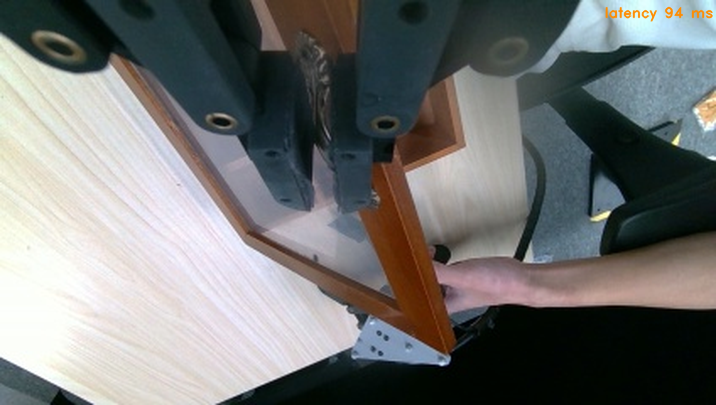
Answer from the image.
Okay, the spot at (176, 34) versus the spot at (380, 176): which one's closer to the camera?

The spot at (176, 34).

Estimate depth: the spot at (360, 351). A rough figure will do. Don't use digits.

Thirty-three centimetres.

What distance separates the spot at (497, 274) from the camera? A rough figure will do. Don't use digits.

Thirty-five centimetres.

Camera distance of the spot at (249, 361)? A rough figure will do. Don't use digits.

Forty-nine centimetres.

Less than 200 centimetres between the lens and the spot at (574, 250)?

Yes.

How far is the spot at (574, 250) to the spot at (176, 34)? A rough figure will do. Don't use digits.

One hundred eighty-two centimetres.

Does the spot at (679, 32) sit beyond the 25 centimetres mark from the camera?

Yes.

